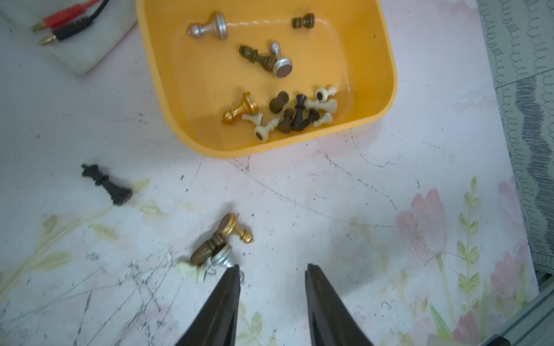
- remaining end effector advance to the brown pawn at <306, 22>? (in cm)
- about 23.9 centimetres
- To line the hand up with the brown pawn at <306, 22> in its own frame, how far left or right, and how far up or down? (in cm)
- right: 4.3 centimetres and up: 13.3 centimetres
